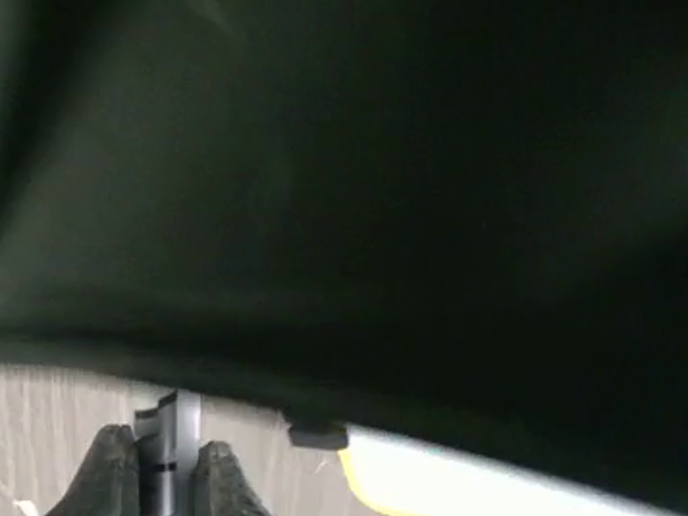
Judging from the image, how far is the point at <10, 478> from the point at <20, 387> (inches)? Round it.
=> ~2in.
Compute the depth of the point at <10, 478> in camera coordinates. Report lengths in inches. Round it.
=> ~15in.
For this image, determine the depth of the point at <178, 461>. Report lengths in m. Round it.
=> ~0.12m.
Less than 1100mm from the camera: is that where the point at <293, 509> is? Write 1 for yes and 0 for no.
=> 1
